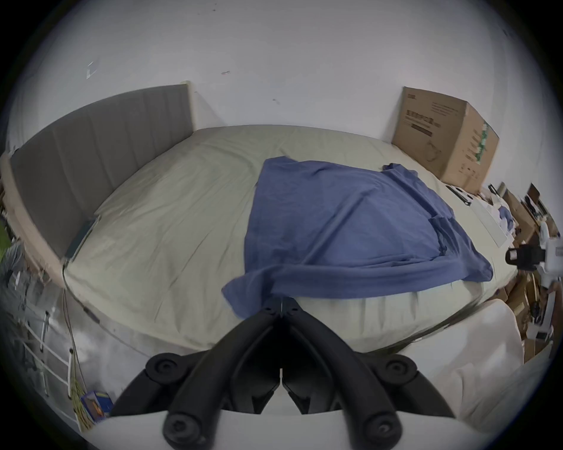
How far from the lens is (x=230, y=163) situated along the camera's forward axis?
1.653 ft

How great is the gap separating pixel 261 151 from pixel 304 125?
2.209 ft

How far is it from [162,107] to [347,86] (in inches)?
44.72

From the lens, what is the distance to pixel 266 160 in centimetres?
51.0

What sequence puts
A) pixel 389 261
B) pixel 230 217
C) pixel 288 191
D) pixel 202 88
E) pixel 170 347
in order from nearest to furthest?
pixel 170 347, pixel 389 261, pixel 230 217, pixel 288 191, pixel 202 88

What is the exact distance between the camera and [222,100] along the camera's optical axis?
90.1 centimetres

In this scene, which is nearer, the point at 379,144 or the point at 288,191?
the point at 288,191

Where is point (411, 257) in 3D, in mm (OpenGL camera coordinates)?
(243, -61, -250)

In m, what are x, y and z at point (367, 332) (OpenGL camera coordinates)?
(0.113, -0.142, -0.175)

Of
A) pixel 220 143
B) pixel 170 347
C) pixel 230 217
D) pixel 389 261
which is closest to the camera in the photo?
pixel 170 347

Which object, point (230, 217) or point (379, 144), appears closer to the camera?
point (230, 217)

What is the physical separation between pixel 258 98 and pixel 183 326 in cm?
122.9

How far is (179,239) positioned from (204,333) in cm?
17.4

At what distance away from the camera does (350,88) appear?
0.837m

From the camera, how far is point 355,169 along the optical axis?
492 mm

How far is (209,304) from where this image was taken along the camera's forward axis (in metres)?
0.194

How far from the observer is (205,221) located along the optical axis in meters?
0.307

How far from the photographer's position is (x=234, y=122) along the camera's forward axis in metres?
1.023

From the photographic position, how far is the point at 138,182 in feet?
1.420

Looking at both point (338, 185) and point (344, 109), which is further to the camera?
point (344, 109)

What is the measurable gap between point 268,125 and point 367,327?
3.852 ft

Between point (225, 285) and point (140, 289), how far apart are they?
14.7 centimetres

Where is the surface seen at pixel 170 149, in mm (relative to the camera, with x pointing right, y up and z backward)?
(-570, 388, -684)
